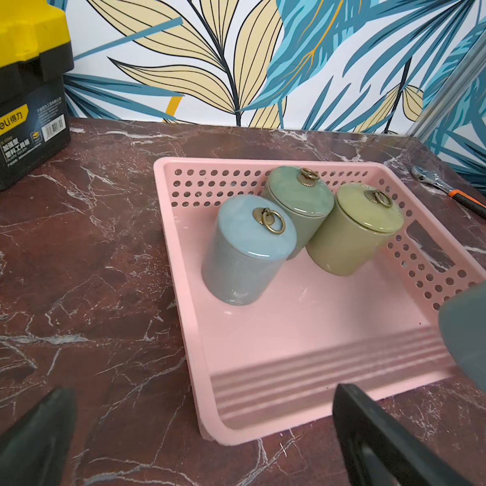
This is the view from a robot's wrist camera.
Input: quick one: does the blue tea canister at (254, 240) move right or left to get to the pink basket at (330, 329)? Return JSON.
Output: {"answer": "right"}
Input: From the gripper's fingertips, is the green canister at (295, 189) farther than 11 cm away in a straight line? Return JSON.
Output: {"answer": true}
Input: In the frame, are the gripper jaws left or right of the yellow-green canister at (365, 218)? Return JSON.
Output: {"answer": "left"}
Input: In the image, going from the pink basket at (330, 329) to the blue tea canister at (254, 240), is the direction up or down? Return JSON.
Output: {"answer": "up"}
